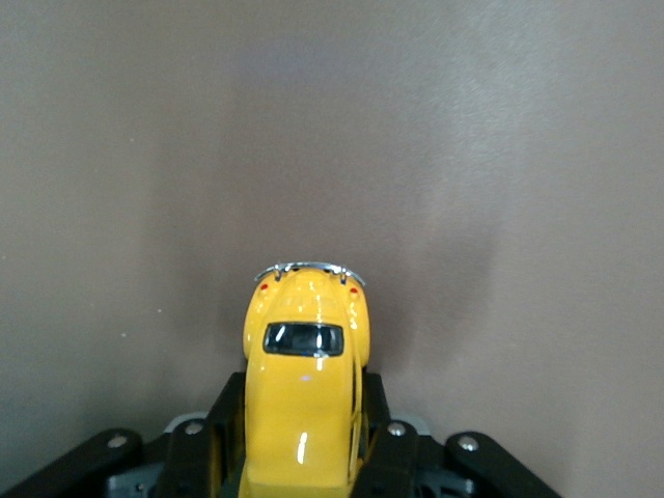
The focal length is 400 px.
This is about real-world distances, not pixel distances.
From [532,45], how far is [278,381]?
0.15 m

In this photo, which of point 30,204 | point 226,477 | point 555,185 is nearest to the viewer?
point 226,477

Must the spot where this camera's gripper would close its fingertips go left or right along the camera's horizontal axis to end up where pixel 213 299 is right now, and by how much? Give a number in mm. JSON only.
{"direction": "left", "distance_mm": 40}

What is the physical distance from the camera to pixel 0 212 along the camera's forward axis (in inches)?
6.96

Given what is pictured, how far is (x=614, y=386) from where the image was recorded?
0.506 feet

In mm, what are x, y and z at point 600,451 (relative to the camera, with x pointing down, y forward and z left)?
(79, 156, -104)

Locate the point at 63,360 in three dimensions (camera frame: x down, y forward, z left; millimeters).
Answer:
(49, 177, 120)

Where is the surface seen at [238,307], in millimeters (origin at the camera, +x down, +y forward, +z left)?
(24, 168, 40)

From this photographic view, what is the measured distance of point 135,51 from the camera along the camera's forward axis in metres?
0.17

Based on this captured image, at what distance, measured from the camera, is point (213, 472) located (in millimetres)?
104

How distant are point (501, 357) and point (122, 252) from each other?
16.3 centimetres

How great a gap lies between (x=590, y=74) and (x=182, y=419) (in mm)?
212

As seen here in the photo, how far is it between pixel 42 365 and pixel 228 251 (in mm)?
101

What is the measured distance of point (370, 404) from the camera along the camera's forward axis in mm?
132

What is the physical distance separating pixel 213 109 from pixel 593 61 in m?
0.15

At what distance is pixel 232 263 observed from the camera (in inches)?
6.58

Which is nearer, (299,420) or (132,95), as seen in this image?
(299,420)

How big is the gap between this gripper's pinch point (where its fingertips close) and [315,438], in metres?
0.04

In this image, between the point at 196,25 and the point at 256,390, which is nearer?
the point at 256,390

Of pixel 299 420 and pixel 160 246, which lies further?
pixel 160 246

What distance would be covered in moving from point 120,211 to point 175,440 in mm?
104

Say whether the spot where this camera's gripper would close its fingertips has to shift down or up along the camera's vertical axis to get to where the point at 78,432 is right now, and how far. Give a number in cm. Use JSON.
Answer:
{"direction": "down", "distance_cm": 2.1}

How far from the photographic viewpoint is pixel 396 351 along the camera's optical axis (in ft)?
0.53

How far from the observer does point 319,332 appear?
13.4cm

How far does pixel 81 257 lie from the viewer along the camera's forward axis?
174 mm

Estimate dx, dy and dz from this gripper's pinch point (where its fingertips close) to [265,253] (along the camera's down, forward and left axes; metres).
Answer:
(-0.058, 0.002, 0.018)

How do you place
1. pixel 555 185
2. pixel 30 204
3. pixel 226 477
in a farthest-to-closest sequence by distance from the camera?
pixel 30 204 > pixel 555 185 > pixel 226 477
